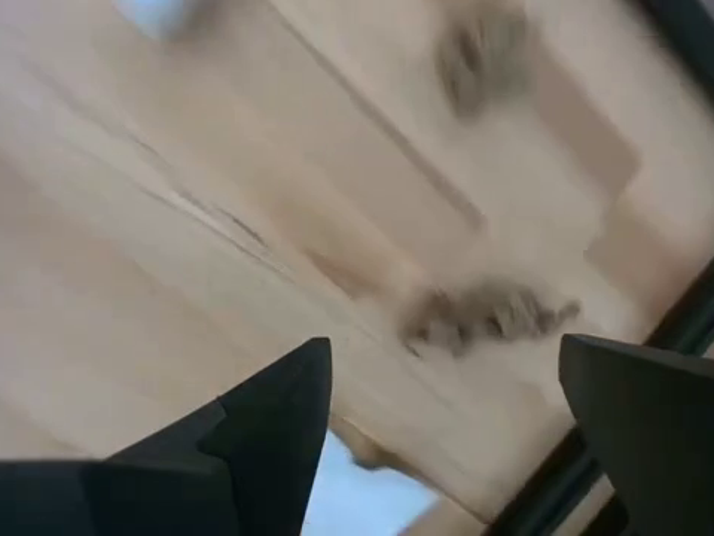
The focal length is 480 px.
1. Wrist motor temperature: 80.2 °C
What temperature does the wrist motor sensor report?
The wrist motor sensor reports 80.2 °C.
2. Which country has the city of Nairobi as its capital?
Kenya
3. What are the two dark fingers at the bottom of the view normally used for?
Gripping and picking up objects
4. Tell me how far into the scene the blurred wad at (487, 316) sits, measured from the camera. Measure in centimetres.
Approximately 25.9 cm.
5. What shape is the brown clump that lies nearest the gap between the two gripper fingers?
It is an irregular, elongated clump with a narrow end.
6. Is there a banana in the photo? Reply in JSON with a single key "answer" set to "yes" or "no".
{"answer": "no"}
